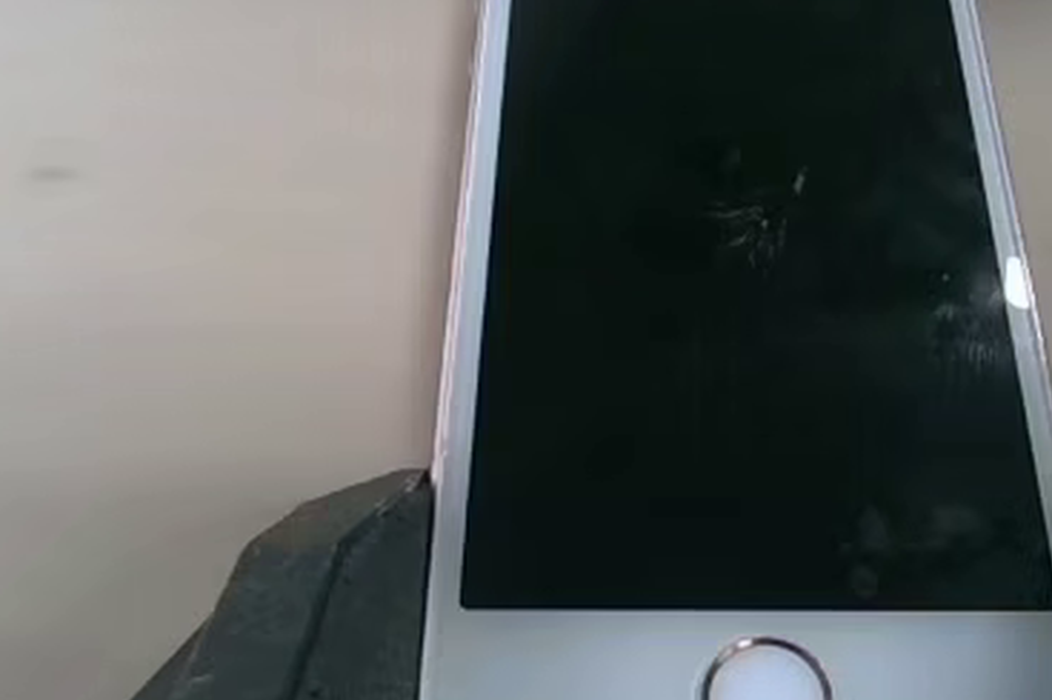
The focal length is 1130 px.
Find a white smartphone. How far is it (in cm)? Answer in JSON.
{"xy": [758, 572], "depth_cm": 9.6}
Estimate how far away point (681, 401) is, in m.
0.105
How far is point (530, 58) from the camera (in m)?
0.126
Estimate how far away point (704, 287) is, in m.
0.111
